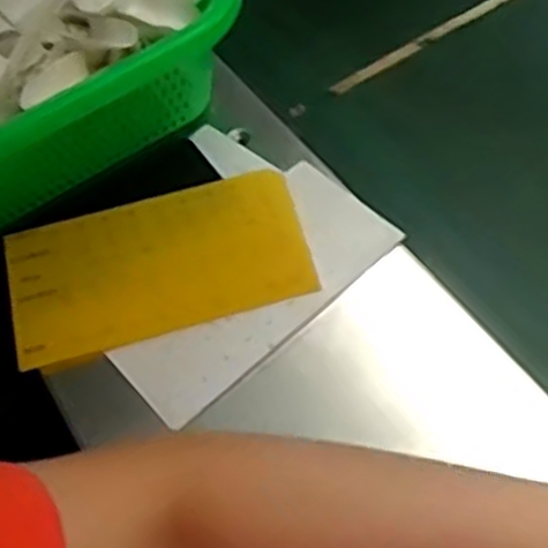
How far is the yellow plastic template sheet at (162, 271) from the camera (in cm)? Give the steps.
Endpoints: (10, 308), (304, 232)
Real size ≈ 19.9 cm
Size in pixels = √((304 - 10)² + (308 - 232)²) = 304 px
Focal length ≈ 900 px
Depth = focal length · real size / size in pixels = 900 · 19.9 / 304 = 58.9 cm
